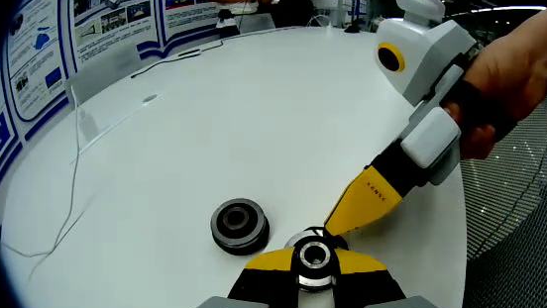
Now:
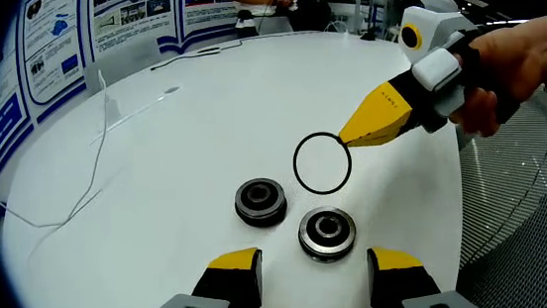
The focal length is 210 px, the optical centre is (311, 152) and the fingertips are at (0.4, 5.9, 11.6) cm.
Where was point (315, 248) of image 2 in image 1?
[301, 280]
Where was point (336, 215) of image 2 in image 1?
[324, 240]
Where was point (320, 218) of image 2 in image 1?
[305, 245]
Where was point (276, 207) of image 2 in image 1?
[257, 233]
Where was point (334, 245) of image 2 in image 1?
[322, 276]
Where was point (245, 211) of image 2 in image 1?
[222, 240]
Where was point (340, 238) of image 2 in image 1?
[328, 268]
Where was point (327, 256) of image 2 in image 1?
[314, 288]
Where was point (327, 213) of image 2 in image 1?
[314, 238]
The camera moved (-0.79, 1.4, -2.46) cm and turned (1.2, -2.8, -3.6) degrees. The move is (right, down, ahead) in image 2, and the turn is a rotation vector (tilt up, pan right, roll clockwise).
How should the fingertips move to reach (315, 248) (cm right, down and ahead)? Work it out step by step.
Same point in image 1: (301, 280)
Lens distortion: too large to triangulate
Depth ≈ 13.3 cm
Right of the camera ≈ 0.3 cm
Down from the camera ≈ 6.5 cm
From the fingertips = (right, down, depth) - fingertips = (0.3, 6.5, 13.3) - (0.4, 5.9, 11.6) = (-0.1, 0.6, 1.7) cm
Would the fingertips close on that exact spot? no
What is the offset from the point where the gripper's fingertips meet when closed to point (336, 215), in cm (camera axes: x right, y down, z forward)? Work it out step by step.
Same point in image 1: (324, 240)
Lens distortion: too large to triangulate
Depth ≈ 15.4 cm
Right of the camera = (x - centre x) · depth / focal length = (336 - 311) · 15.4 / 210 = 1.8 cm
Down from the camera = (y - centre y) · depth / focal length = (215 - 152) · 15.4 / 210 = 4.6 cm
From the fingertips = (right, down, depth) - fingertips = (1.8, 4.6, 15.4) - (0.4, 5.9, 11.6) = (1.4, -1.3, 3.8) cm
Would the fingertips close on that exact spot? no
